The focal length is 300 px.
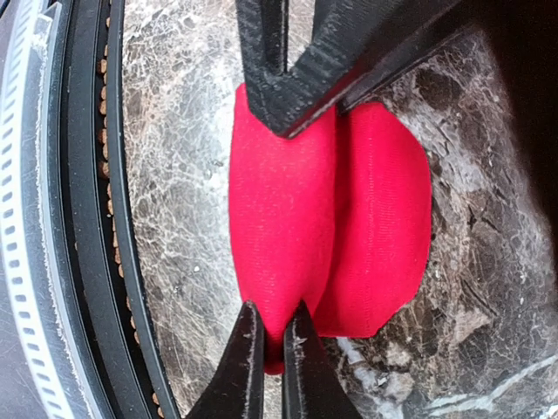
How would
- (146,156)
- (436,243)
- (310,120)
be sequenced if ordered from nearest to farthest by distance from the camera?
(310,120) → (436,243) → (146,156)

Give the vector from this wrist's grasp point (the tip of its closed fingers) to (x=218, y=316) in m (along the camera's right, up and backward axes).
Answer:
(-0.021, -0.011, -0.028)

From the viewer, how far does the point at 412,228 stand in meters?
0.086

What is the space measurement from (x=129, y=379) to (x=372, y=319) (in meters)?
0.117

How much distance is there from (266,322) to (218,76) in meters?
0.091

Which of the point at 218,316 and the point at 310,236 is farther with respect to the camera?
the point at 218,316

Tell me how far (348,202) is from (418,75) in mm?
54

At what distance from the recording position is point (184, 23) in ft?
0.371

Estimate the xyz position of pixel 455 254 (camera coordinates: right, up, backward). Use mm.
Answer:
(63, -15, -88)

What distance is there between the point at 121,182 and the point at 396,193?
0.357 feet

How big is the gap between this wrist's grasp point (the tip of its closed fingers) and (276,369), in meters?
0.015

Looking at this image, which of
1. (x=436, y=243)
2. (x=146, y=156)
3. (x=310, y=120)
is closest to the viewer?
(x=310, y=120)

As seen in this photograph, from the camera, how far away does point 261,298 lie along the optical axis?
0.072 metres

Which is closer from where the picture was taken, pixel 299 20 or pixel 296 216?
pixel 296 216

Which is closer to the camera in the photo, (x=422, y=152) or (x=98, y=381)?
(x=422, y=152)

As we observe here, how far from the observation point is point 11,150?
14.0 cm

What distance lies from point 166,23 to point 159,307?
0.128 m

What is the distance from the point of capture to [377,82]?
0.255ft

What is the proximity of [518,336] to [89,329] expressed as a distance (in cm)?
19.5

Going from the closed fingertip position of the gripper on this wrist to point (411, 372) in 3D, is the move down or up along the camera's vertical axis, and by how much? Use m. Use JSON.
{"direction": "down", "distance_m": 0.030}

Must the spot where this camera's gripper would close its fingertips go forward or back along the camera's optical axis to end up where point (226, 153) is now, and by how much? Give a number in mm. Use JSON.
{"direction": "forward", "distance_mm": 27}

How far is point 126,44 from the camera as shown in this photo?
121 millimetres

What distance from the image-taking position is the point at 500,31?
0.081 m

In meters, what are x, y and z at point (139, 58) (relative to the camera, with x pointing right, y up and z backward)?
(-0.062, 0.071, -0.119)

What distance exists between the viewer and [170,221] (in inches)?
4.45

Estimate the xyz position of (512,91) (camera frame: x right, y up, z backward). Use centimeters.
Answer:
(9.2, 4.5, -8.1)

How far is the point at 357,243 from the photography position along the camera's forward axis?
8.8 centimetres
